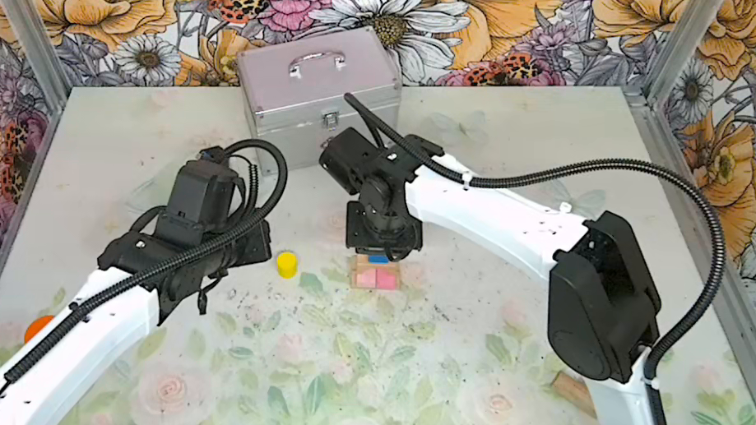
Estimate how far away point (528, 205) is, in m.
0.589
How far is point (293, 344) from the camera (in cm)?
91.1
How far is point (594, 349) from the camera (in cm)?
53.9
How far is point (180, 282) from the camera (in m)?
0.579
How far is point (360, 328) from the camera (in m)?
0.925
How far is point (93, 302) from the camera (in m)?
0.513
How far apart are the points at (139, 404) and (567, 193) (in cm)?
76.0
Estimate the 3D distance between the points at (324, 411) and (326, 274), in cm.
20.6
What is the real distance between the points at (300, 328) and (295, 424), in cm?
13.5
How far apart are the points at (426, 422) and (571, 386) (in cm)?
20.4
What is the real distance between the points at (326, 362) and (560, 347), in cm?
40.4
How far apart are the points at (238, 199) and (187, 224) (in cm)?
6.4
